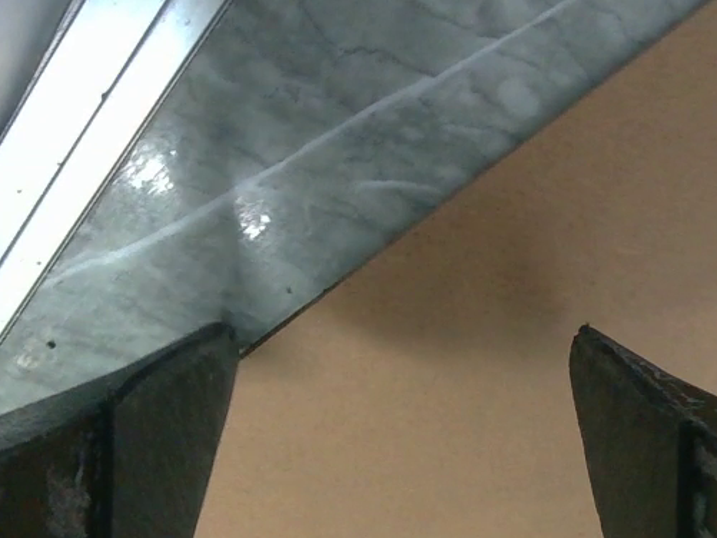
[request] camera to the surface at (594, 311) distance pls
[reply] 15.3 centimetres
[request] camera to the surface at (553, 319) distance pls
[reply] 15.4 centimetres
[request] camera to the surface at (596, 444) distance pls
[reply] 12.2 centimetres
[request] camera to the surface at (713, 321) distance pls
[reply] 15.5 centimetres
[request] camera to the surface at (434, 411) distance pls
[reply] 16.9 centimetres
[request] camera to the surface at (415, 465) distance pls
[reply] 17.9 centimetres
